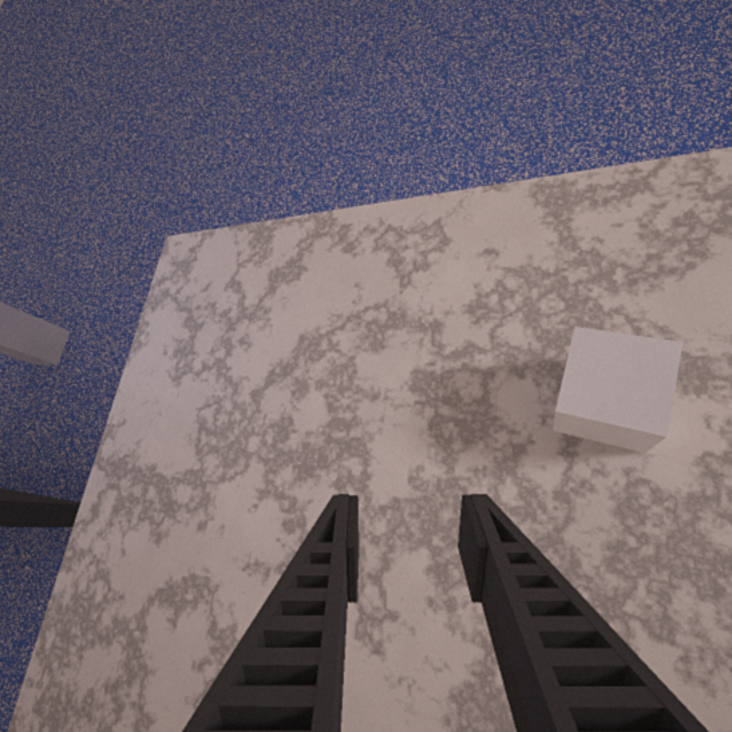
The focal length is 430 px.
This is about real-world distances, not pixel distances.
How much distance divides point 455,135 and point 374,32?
2.411ft

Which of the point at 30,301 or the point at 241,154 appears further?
the point at 30,301

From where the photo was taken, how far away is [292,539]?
34.7 centimetres

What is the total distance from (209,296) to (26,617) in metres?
1.527

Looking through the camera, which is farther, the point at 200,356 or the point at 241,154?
the point at 241,154

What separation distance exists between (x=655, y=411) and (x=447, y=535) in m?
0.156

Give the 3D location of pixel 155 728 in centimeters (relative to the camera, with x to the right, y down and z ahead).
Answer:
(-16.4, 28.4, 33.5)

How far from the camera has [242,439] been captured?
0.397 metres

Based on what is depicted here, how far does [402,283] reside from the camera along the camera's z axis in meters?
0.392

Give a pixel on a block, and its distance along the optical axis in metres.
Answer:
(618,388), 0.247 metres

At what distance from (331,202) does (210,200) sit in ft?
1.903

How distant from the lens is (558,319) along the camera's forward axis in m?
0.329

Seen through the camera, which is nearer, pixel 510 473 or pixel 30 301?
pixel 510 473

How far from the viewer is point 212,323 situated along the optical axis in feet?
1.519

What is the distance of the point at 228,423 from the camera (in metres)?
0.410

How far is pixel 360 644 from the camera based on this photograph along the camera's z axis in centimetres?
30.2

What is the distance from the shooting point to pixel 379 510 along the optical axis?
32.9 cm

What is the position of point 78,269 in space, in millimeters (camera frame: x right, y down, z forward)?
(-1293, -432, 1914)
